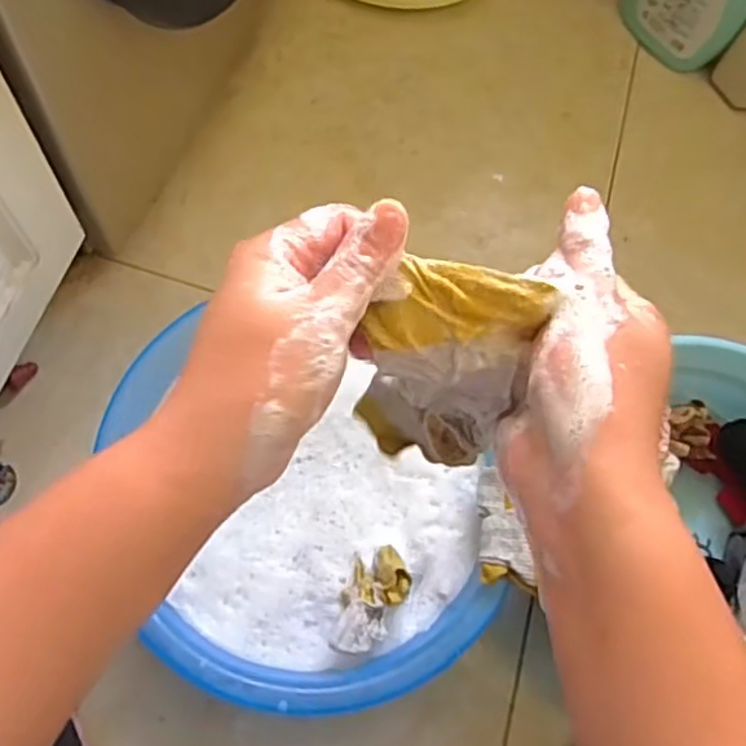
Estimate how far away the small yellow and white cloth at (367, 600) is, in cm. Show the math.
Edges: (394, 547), (346, 655)
Actual size ~ 9.9 cm
Size in the image = sqrt((394 - 346)**2 + (655 - 547)**2) = 118 px
Focal length ~ 740 px
Depth = focal length * actual size / size in the image = 740 * 9.9 / 118 = 62.1 cm
